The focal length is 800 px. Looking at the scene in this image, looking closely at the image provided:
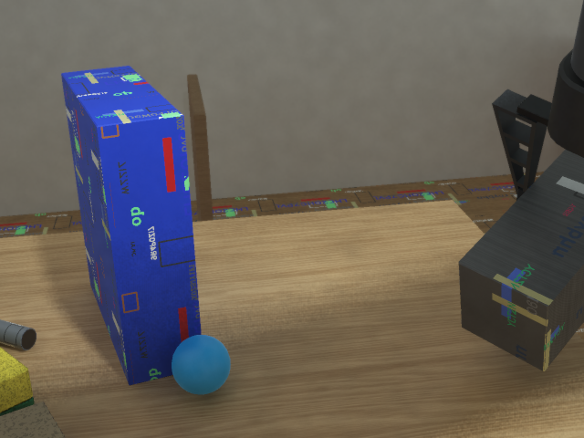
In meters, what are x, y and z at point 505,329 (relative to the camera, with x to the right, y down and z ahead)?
(0.151, 0.078, 0.571)

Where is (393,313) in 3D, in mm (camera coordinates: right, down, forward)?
(87, 80, 686)

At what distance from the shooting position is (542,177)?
0.61 meters

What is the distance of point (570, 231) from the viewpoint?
56.4 centimetres

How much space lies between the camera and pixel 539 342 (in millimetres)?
552

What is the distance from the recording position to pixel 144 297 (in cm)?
57.4

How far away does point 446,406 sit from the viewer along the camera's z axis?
0.56 m

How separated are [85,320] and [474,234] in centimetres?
39.9

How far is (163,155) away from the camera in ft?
1.78

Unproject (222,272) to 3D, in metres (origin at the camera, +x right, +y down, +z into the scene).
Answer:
(-0.067, 0.051, 0.765)

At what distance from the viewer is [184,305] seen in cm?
58.9

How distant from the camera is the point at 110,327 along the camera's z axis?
2.110ft

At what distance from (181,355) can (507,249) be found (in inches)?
9.48

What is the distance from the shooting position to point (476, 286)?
563 mm

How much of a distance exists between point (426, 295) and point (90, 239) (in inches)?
11.65

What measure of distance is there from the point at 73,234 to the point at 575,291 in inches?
20.77
